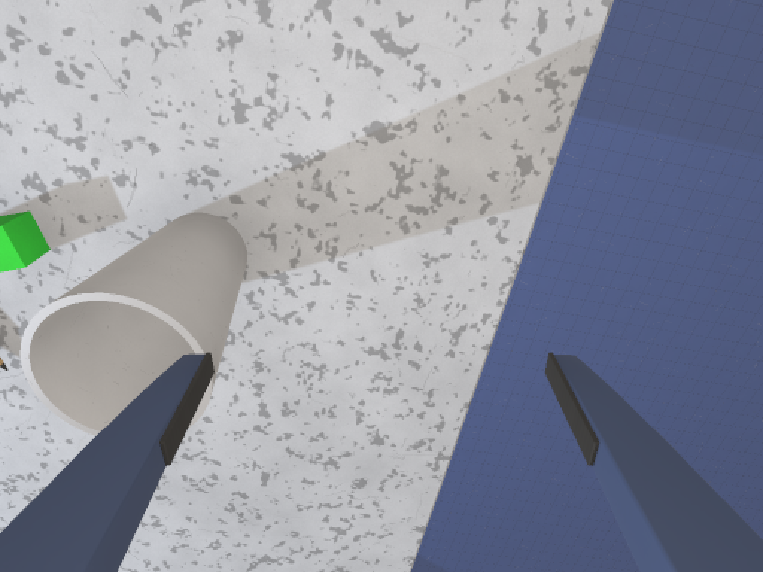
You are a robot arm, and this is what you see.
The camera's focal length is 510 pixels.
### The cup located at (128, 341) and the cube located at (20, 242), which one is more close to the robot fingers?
The cup.

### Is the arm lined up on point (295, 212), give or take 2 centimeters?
No.

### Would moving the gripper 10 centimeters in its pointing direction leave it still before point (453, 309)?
Yes.

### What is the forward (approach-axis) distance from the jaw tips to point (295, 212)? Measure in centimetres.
15 centimeters.

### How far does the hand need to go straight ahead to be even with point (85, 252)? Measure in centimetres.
15 centimeters.

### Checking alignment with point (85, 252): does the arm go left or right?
Left.

